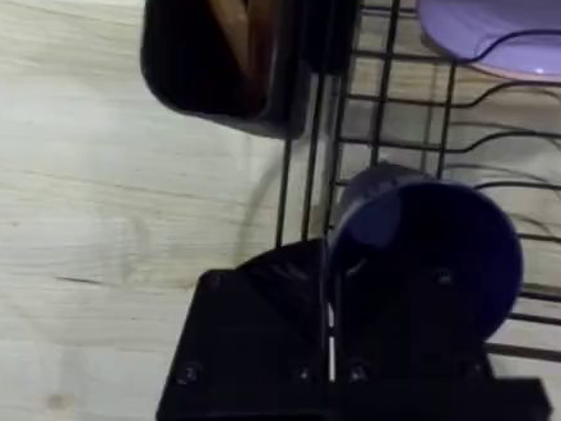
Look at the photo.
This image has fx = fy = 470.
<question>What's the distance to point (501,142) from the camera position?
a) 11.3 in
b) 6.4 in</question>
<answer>a</answer>
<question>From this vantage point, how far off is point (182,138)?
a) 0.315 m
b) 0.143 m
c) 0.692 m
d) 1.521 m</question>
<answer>a</answer>
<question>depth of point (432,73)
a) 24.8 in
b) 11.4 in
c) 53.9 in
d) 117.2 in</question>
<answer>b</answer>
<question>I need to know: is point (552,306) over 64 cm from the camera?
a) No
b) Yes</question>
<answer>a</answer>
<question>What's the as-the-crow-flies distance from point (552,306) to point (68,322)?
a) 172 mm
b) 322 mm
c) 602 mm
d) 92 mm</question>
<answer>b</answer>
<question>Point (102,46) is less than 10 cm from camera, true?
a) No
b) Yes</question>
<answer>a</answer>
